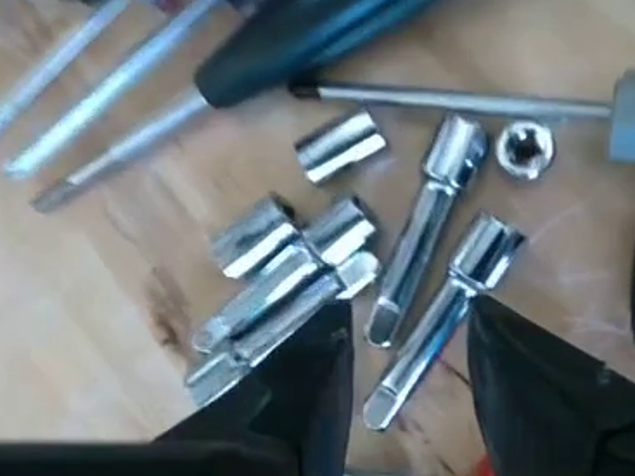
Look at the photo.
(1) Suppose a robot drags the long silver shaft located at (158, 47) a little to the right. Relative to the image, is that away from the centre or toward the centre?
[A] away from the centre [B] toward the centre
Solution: [B] toward the centre
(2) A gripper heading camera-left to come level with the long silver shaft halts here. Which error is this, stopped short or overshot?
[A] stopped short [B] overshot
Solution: [A] stopped short
